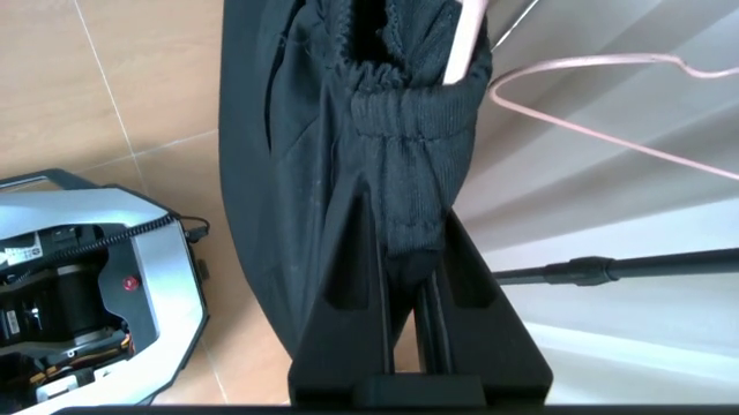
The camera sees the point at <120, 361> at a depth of 0.834 metres.
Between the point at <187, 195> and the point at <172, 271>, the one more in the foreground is the point at <172, 271>.
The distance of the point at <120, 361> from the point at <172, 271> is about 0.234 metres.
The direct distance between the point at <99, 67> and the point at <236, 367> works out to 1.031 metres.
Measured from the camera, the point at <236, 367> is 1.098 metres away.
